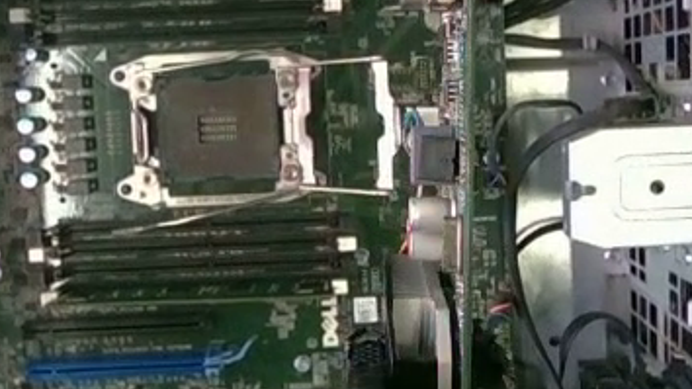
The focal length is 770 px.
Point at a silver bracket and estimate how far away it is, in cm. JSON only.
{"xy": [651, 184], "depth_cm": 31.1}
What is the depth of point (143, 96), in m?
0.376
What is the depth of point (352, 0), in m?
0.377
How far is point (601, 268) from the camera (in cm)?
40.4
